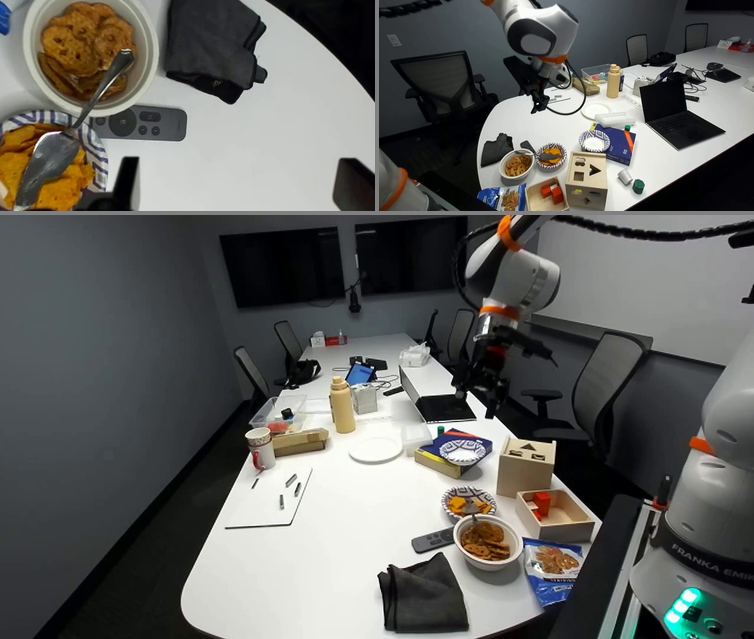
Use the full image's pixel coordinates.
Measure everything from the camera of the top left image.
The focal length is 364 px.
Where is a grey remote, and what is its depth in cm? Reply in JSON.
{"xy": [155, 123], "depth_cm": 50.2}
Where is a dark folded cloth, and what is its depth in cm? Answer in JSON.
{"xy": [215, 38], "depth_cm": 51.0}
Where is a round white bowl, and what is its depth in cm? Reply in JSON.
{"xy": [148, 43], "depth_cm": 44.2}
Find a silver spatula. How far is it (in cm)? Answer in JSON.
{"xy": [51, 159], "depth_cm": 42.3}
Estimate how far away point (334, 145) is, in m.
0.686
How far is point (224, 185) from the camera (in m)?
0.573
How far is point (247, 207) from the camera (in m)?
0.597
